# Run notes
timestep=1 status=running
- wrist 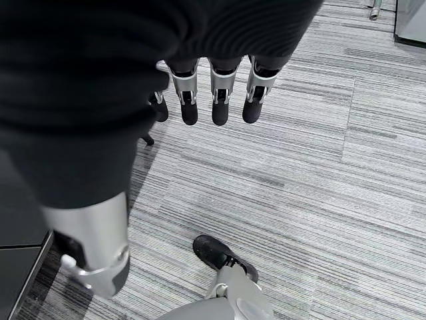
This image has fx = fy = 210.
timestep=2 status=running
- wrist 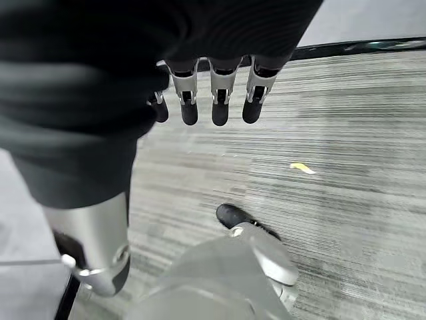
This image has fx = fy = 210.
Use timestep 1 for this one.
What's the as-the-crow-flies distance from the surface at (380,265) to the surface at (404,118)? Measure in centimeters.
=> 43.0 cm
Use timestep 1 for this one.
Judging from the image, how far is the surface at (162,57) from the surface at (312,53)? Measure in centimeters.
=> 84.8 cm
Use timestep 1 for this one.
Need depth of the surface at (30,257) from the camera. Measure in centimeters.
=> 39.5 cm
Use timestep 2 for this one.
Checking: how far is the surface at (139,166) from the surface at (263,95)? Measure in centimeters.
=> 77.6 cm
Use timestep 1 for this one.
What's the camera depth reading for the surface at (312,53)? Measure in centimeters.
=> 72.9 cm
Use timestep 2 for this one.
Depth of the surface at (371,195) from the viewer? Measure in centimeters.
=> 54.5 cm
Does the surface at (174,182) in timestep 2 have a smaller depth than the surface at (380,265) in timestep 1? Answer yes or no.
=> No
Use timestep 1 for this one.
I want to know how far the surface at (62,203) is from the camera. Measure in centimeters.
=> 7.8 cm
